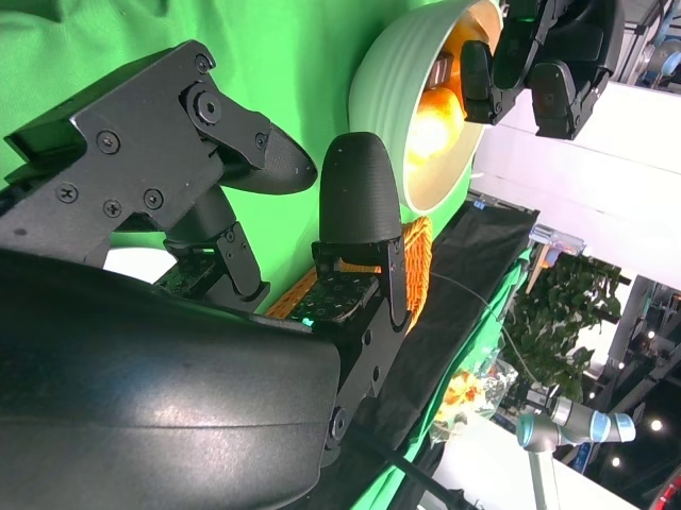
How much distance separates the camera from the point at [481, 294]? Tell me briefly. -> Its depth is about 3.6 ft.
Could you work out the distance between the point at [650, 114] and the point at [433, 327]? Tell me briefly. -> Roughly 5.9 ft in a straight line.
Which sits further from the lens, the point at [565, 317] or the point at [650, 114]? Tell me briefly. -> I think the point at [565, 317].
